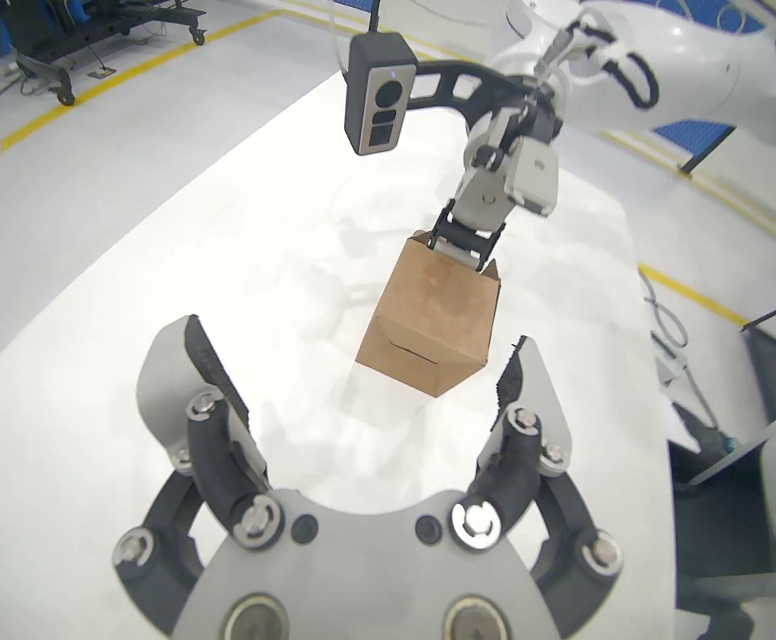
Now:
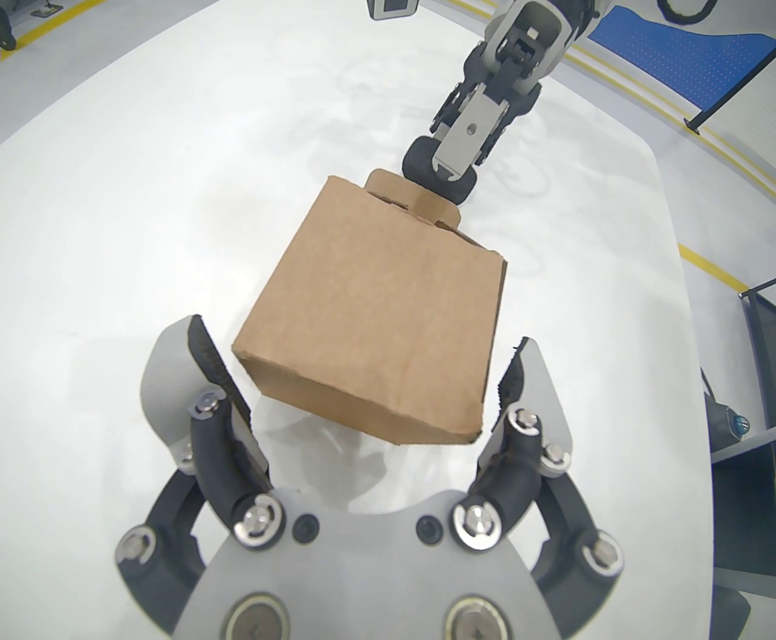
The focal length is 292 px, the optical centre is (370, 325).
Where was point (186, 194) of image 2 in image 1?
[290, 260]
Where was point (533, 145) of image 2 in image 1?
[523, 216]
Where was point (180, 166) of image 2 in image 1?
[284, 241]
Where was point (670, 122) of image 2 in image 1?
[662, 168]
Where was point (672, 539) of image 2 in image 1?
[639, 510]
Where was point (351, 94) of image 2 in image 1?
[390, 186]
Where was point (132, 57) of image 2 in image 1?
[239, 158]
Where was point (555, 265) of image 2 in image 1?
[540, 307]
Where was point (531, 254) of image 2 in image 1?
[523, 299]
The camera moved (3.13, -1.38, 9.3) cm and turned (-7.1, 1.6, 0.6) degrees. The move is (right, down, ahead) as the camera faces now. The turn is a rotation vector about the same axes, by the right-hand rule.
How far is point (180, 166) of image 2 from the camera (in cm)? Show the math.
Match in image 1: (284, 241)
Lens distortion: too large to triangulate
Depth ≈ 19.2 cm
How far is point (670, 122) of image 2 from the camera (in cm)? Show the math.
Match in image 1: (662, 168)
Lens distortion: too large to triangulate
Depth ≈ 199.2 cm
